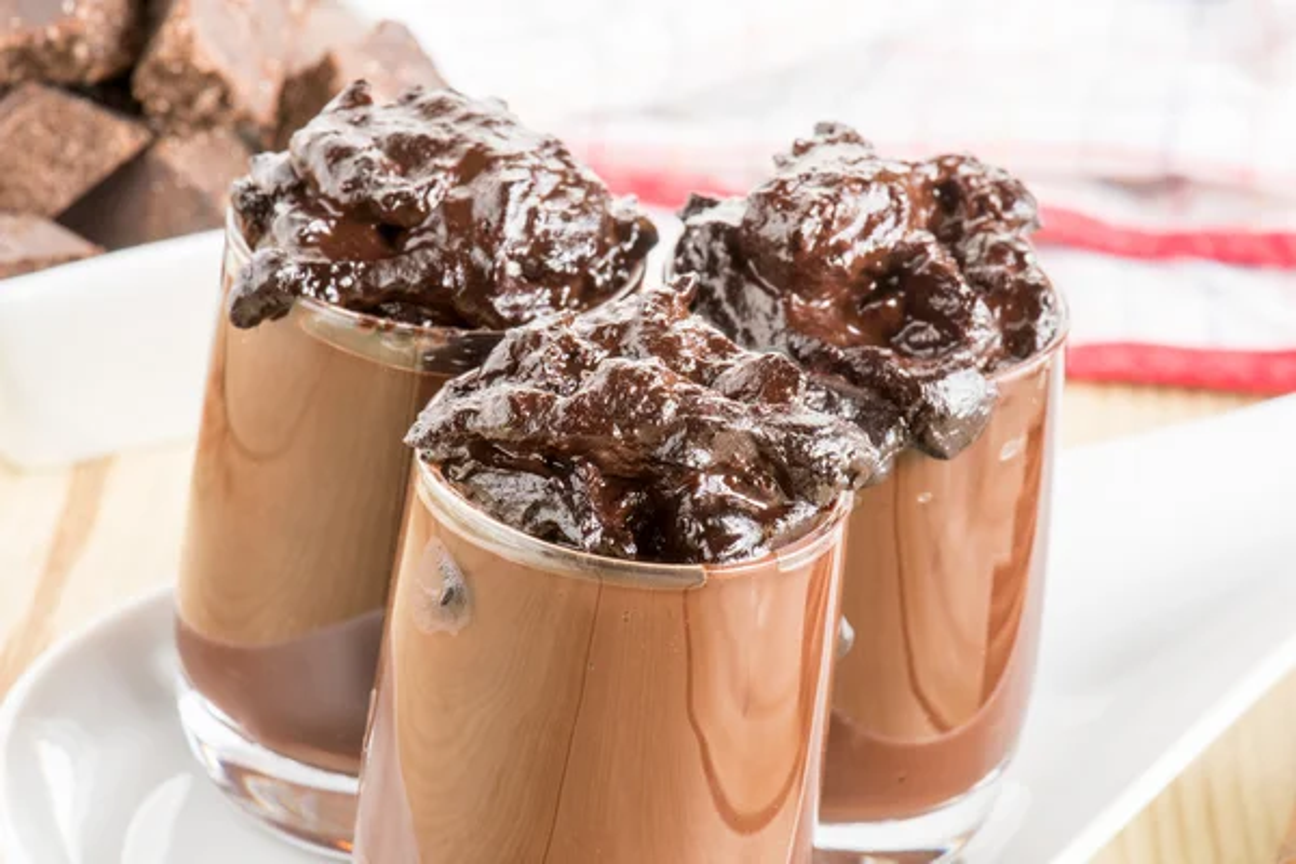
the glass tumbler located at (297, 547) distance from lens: 37.5 cm
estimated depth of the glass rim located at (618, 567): 31.0 cm
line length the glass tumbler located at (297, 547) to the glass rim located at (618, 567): 7.7 cm
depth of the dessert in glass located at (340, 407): 36.5 cm
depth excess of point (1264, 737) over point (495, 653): 12.5 cm
